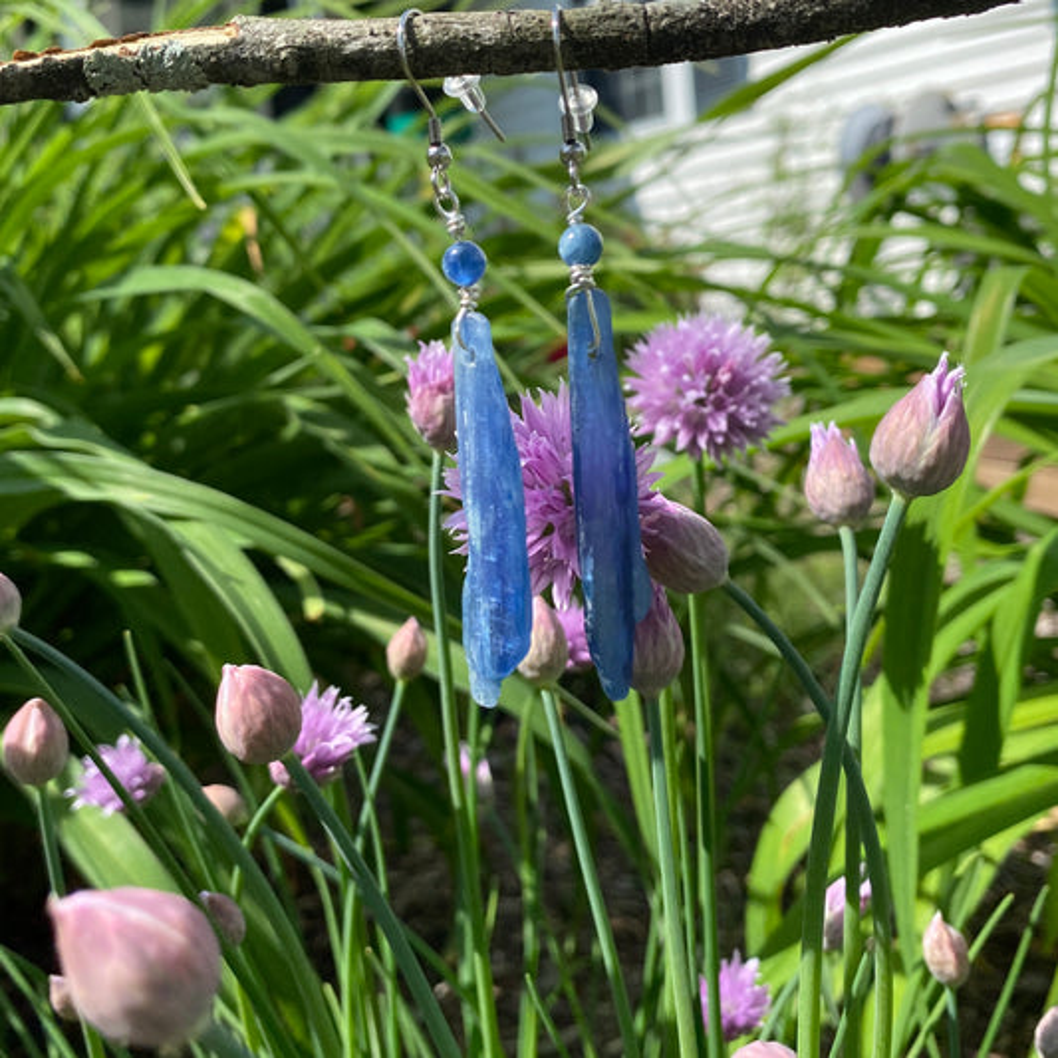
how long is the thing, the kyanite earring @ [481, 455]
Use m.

0.087 m.

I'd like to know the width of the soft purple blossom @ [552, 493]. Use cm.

2.9 cm.

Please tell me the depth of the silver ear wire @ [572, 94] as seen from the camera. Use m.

0.260 m.

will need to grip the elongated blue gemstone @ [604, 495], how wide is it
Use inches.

0.3 in.

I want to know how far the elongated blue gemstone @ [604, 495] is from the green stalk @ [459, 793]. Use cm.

9.1 cm.

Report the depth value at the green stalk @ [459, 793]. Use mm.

317 mm.

